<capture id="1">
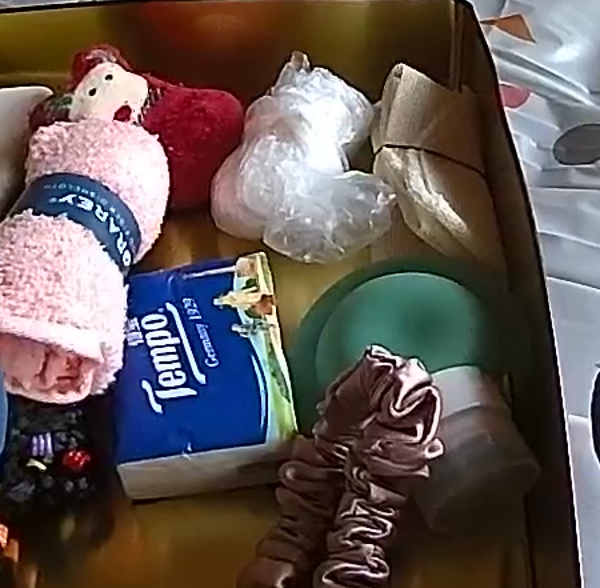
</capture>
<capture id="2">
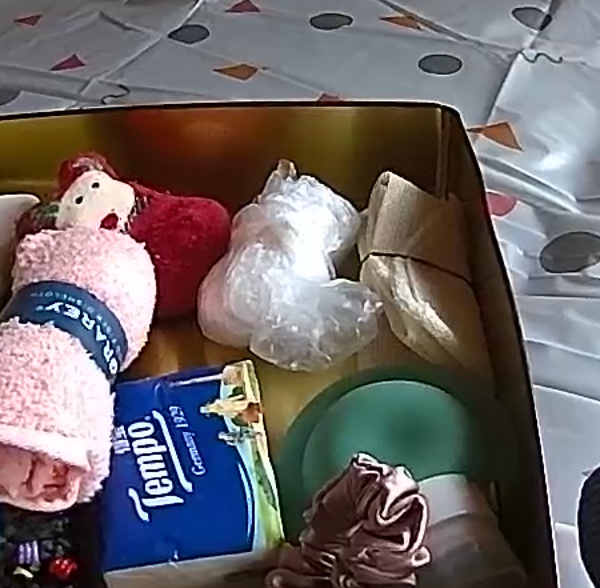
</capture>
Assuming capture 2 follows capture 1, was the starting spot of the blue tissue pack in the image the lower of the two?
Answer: No
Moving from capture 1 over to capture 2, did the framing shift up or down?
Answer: Up
